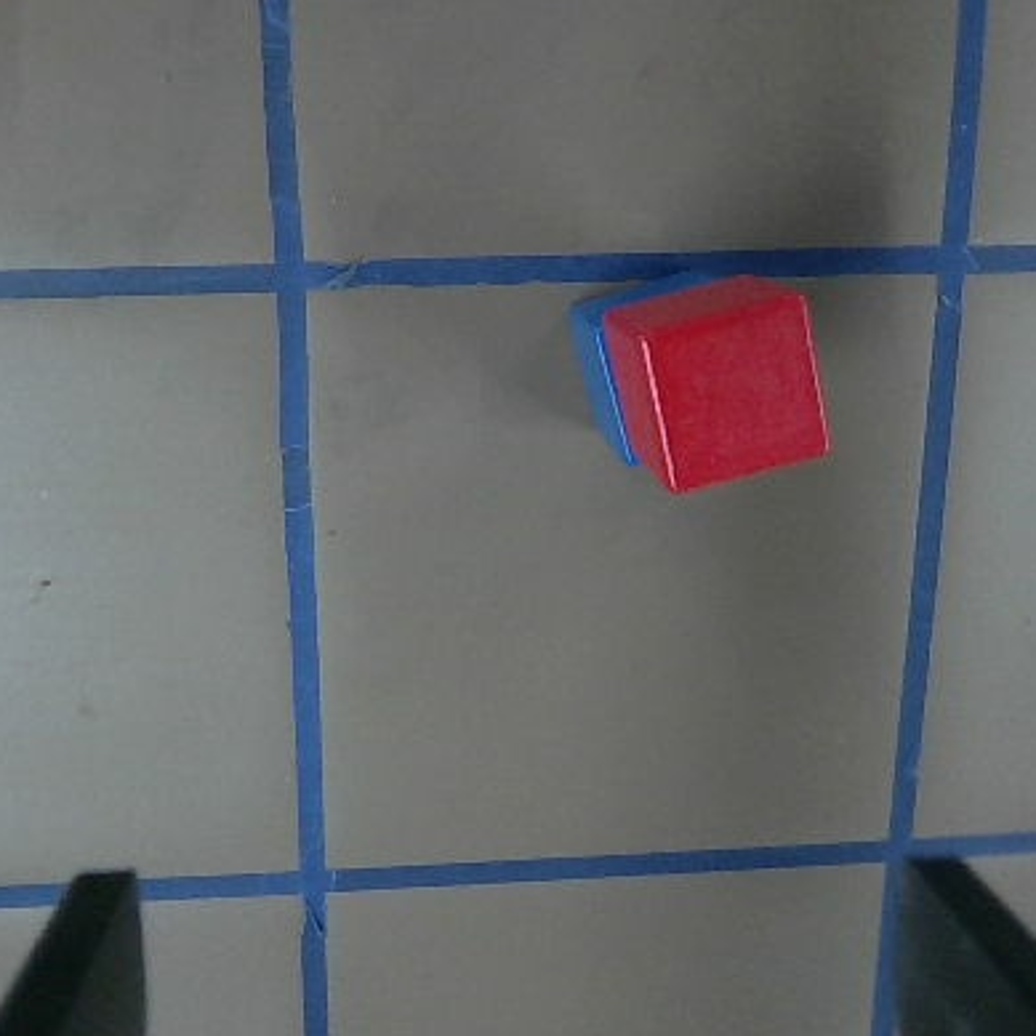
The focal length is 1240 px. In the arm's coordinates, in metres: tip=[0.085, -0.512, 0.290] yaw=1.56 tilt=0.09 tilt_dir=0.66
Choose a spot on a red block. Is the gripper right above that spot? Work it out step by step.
Red block: at (717, 376)
Spot straight below the gripper: (406, 456)
Error right in the image ≈ 0.085 m
Error up in the image ≈ 0.039 m
Image right, in the arm's axes = (cos(yaw), sin(yaw)) = (cos(1.56), sin(1.56)) = (0.011, 1.000)
Image up, in the arm's axes = (-sin(yaw), cos(yaw)) = (-1.000, 0.011)
Move = error right × image right + error up × image up = 0.085 × (0.011, 1.000) + 0.039 × (-1.000, 0.011) = (-0.038, 0.085) m
Goal = tip + move = (0.085, -0.512) + (-0.038, 0.085) = (0.047, -0.427) m
Distance to move = √((-0.038)² + 0.085²) = 0.093 m
Lined up (within 0.02 m)? 0.093 ≥ 0.02, so no
